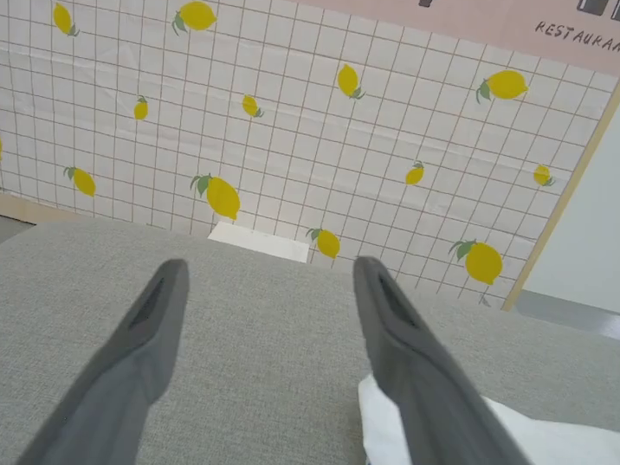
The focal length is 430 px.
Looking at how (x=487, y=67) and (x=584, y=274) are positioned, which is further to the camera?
(x=584, y=274)

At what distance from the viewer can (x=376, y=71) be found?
0.851 m

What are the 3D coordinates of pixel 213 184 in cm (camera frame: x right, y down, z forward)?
(-22.5, -11.2, 97.0)

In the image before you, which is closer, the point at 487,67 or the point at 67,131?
the point at 487,67

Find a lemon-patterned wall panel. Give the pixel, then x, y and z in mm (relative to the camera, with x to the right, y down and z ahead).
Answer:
(290, 119), at (-43, -238, 898)

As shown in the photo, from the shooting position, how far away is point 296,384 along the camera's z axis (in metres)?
0.295

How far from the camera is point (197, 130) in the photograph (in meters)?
0.919

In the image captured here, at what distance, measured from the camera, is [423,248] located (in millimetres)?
995

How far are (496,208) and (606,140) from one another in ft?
1.129

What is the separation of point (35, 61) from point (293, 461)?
39.71 inches

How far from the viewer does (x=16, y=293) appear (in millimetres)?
312

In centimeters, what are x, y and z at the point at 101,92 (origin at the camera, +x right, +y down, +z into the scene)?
(-46.0, -31.3, 89.5)

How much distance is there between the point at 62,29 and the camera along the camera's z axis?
841 mm

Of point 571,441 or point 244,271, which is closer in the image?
point 571,441

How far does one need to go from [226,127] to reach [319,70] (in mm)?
225

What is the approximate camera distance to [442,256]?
39.36 inches

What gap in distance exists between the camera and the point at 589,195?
3.641 ft

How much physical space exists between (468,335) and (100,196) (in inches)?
36.09
